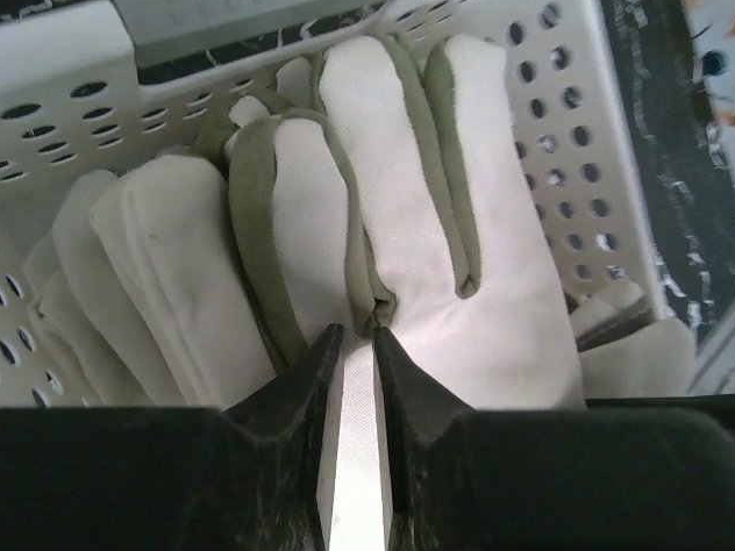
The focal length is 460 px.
Where in the image can you see the top glove? If it isn't there, say N/A.
=> 462,263
What's the 3D distance point 611,108 to point 571,173?
=> 3 cm
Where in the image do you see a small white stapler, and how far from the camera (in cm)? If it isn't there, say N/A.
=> N/A
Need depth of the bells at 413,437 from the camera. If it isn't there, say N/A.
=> N/A
